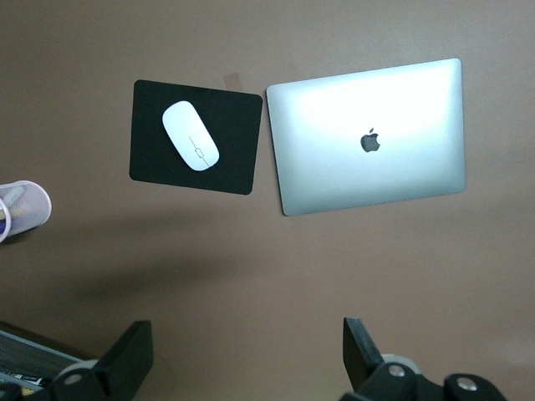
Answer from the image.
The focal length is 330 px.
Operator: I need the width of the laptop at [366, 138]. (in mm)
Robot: About 210 millimetres across.
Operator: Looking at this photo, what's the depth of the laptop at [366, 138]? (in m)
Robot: Close to 0.516 metres.
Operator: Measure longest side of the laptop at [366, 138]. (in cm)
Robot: Probably 30.2 centimetres.
